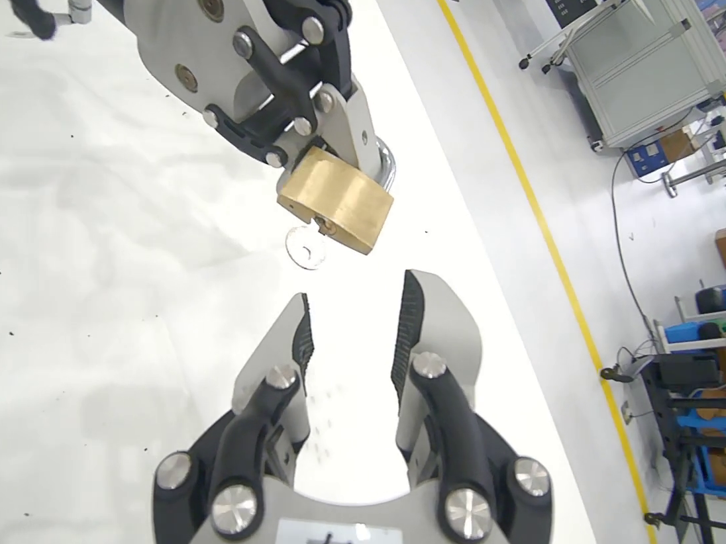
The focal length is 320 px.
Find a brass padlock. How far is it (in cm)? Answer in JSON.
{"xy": [336, 199], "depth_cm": 13.2}
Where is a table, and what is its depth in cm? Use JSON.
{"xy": [77, 240], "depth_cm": 25.4}
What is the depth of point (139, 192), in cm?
28.1
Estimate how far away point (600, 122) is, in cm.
265.0
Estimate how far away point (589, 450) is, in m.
1.709
